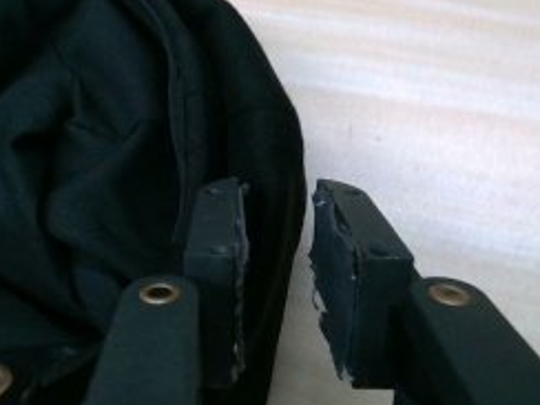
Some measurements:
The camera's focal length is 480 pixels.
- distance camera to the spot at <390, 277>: 77 millimeters
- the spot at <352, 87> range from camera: 191 millimeters
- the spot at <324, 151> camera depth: 183 millimeters
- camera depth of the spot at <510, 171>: 170 millimeters
